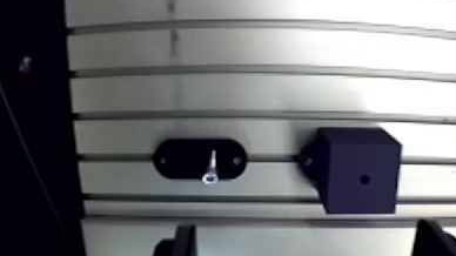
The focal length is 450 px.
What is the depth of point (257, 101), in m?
0.485
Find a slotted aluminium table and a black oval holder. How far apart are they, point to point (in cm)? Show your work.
Slotted aluminium table: pixel (320, 64), depth ≈ 46.8 cm
Black oval holder: pixel (199, 159), depth ≈ 49.5 cm
Gap in the image plane ≈ 16.6 cm
Depth gap = 49.5 − 46.8 = 2.7 cm
Distance = √(gap in the image plane² + depth gap²) = √(16.6² + 2.7²) = 16.8 cm
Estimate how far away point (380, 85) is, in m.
0.471
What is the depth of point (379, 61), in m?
0.462
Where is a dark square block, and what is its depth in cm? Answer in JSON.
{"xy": [357, 170], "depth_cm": 43.4}
